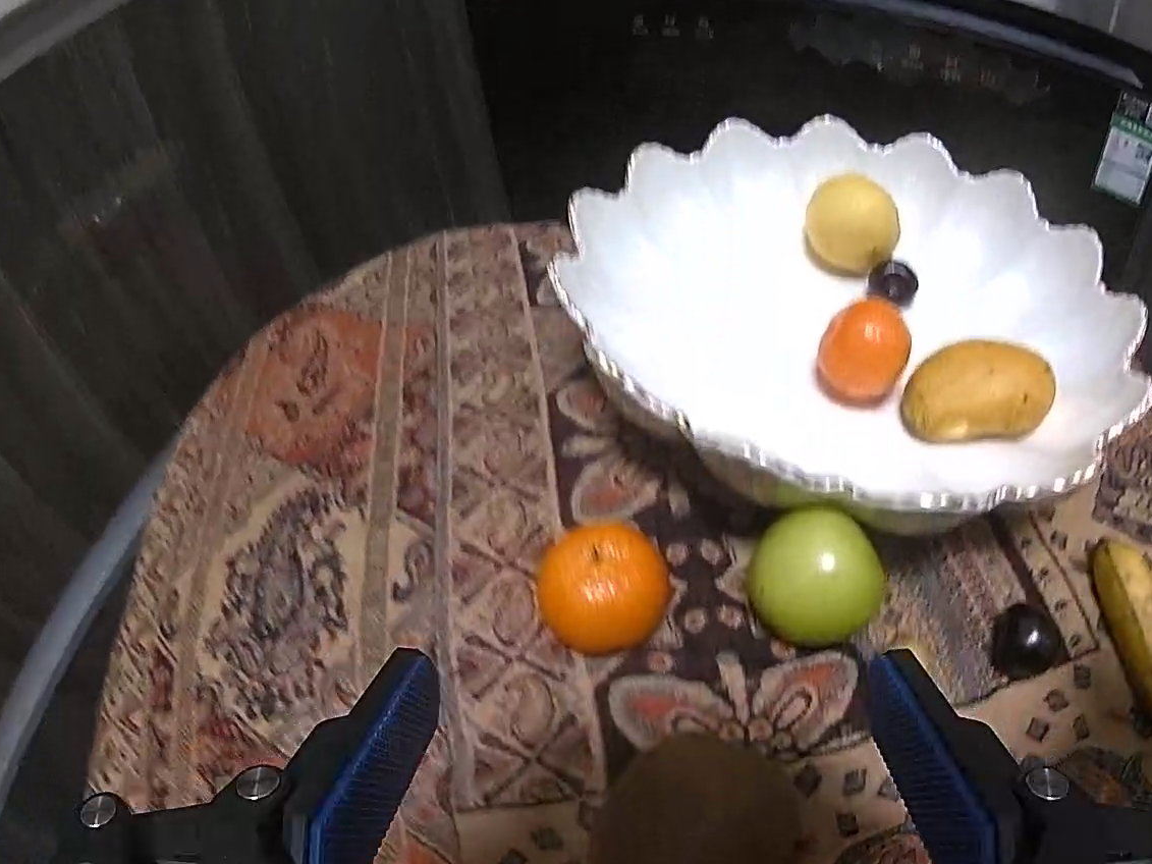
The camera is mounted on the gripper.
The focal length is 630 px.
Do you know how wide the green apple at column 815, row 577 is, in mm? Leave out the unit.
49
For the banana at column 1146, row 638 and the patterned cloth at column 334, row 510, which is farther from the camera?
patterned cloth
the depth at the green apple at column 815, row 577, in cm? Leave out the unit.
19.9
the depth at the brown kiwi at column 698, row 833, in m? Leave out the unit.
0.149
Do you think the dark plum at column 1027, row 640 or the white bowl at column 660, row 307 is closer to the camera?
dark plum
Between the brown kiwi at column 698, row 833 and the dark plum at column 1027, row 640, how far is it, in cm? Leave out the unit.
13.9
